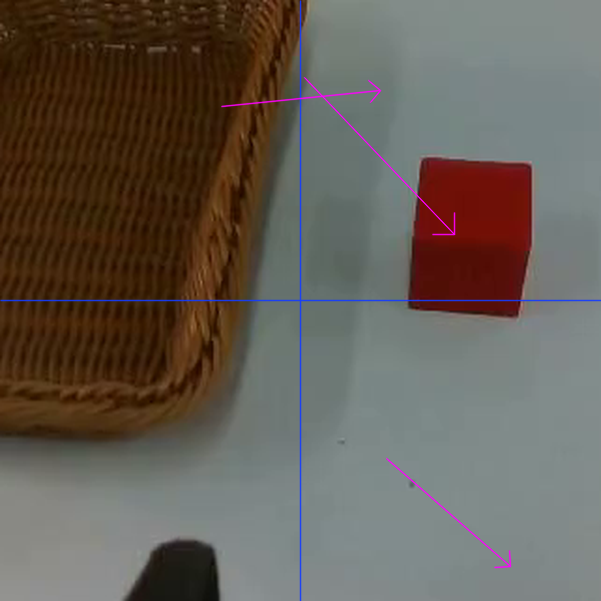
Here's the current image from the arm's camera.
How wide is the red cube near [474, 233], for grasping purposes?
49 mm
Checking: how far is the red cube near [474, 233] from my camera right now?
476 mm
